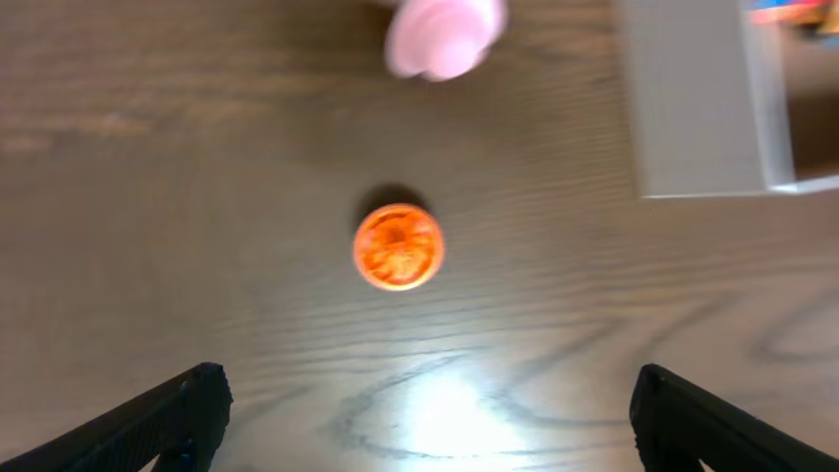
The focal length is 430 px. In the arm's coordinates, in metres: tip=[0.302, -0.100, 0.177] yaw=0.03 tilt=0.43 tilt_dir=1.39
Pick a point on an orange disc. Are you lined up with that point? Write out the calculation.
Orange disc: at (397, 247)
Going straight down, the gripper lands at: (393, 282)
Gap right in the image ≈ 0.003 m
Gap up in the image ≈ 0.022 m
Image right, in the arm's axes = (cos(yaw), sin(yaw)) = (cos(0.03), sin(0.03)) = (1.000, 0.030)
Image up, in the arm's axes = (-sin(yaw), cos(yaw)) = (-0.030, 1.000)
Move = gap right · image right + gap up · image up = 0.003 · (1.000, 0.030) + 0.022 · (-0.030, 1.000) = (0.002, 0.022) m
Target = tip + move = (0.302, -0.100) + (0.002, 0.022) = (0.304, -0.078) m
Distance to move = √(0.002² + 0.022²) = 0.022 m
Lined up (within 0.02 m)? 0.022 ≥ 0.02, so no
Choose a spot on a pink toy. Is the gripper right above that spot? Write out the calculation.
Pink toy: at (443, 32)
Going straight down, the gripper lands at: (393, 282)
Gap right in the image ≈ 0.024 m
Gap up in the image ≈ 0.139 m
Image right, in the arm's axes = (cos(yaw), sin(yaw)) = (cos(0.03), sin(0.03)) = (1.000, 0.030)
Image up, in the arm's axes = (-sin(yaw), cos(yaw)) = (-0.030, 1.000)
Move = gap right · image right + gap up · image up = 0.024 · (1.000, 0.030) + 0.139 · (-0.030, 1.000) = (0.020, 0.140) m
Target = tip + move = (0.302, -0.100) + (0.020, 0.140) = (0.322, 0.040) m
Distance to move = √(0.020² + 0.140²) = 0.141 m
Lined up (within 0.02 m)? 0.141 ≥ 0.02, so no
